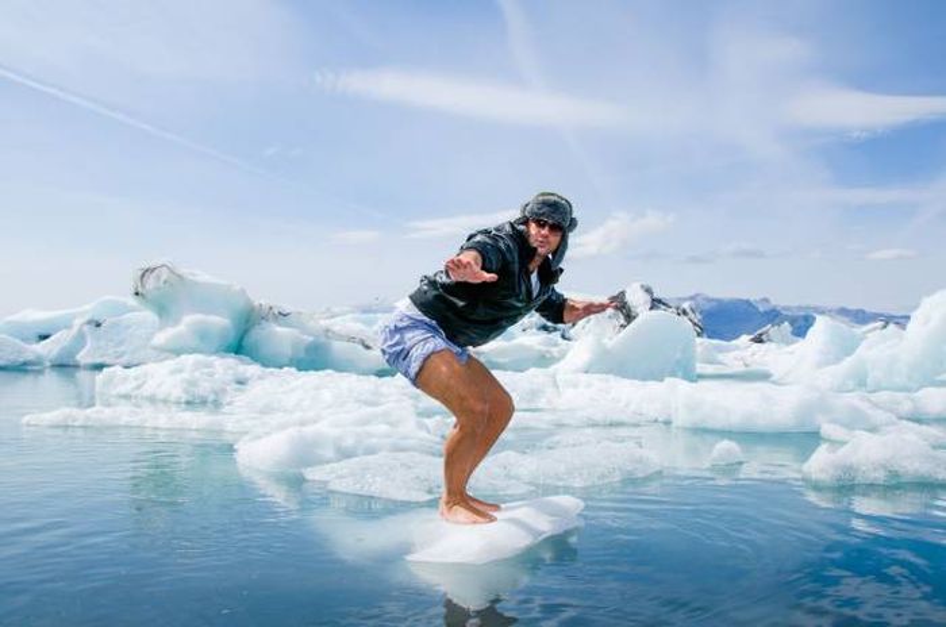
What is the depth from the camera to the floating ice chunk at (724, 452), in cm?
614.8
